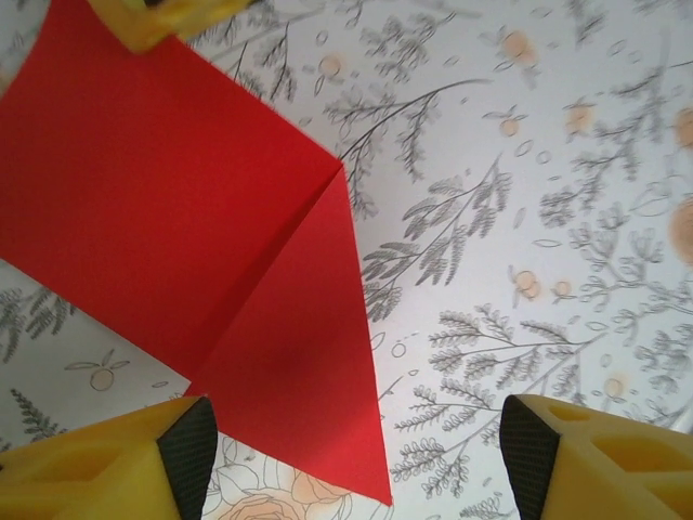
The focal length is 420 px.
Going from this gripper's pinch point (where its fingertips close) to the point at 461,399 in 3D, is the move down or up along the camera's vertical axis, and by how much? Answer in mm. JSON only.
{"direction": "down", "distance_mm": 28}

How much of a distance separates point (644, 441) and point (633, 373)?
166 millimetres

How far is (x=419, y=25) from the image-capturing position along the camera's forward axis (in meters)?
0.197

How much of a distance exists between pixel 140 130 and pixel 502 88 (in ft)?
0.538

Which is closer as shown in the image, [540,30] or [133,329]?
[133,329]

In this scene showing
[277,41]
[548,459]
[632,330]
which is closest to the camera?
[548,459]

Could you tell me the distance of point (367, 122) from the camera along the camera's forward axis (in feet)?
0.621

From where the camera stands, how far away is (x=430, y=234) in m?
0.191

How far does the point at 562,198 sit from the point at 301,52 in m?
0.141

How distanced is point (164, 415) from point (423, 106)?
168mm

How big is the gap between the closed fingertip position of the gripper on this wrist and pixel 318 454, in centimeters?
8.2

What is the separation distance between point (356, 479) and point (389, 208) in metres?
0.113

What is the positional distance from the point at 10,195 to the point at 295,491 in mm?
158

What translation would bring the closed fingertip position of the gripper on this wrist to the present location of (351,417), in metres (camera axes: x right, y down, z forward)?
(-0.001, 0.027, 0.070)

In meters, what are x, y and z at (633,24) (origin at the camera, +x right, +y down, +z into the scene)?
(0.149, -0.124, 0.220)

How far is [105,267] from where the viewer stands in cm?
15.7

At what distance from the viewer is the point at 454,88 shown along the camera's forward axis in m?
0.198

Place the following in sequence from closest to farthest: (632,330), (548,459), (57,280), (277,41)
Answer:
(548,459), (57,280), (277,41), (632,330)

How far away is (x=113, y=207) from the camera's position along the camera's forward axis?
0.159m

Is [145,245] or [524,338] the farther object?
[524,338]

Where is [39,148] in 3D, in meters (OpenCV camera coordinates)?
(-0.117, -0.042, 0.158)

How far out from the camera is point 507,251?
0.197 m

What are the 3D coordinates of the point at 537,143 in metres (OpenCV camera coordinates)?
(0.091, -0.057, 0.204)

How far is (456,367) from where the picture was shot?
189 millimetres

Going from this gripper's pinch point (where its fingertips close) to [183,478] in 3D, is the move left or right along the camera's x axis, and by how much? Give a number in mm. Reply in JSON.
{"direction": "left", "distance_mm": 33}

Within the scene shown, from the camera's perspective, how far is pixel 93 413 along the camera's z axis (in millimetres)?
161

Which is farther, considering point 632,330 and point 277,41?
point 632,330
